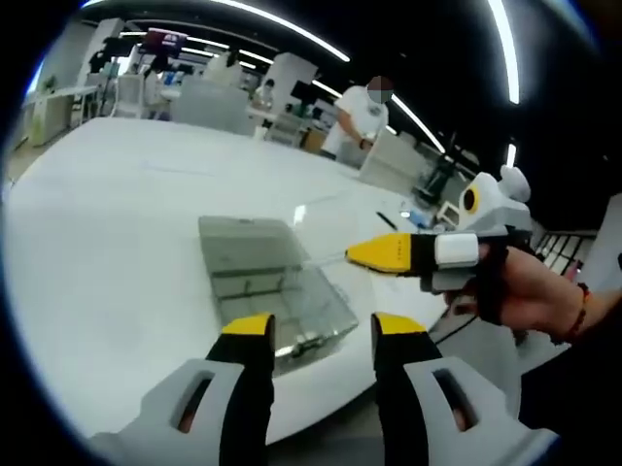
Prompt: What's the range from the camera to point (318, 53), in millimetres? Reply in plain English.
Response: About 3751 mm from the camera.

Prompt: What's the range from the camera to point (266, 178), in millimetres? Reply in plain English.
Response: About 642 mm from the camera.

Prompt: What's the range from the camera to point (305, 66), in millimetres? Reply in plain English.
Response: About 4110 mm from the camera.

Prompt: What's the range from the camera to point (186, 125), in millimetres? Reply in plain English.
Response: About 811 mm from the camera.

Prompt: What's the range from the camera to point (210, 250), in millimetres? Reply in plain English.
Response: About 253 mm from the camera.

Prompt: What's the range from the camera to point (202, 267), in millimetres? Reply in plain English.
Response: About 264 mm from the camera.

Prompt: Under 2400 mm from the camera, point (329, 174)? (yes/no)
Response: Yes

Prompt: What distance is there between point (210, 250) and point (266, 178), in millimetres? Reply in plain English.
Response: It's about 433 mm.

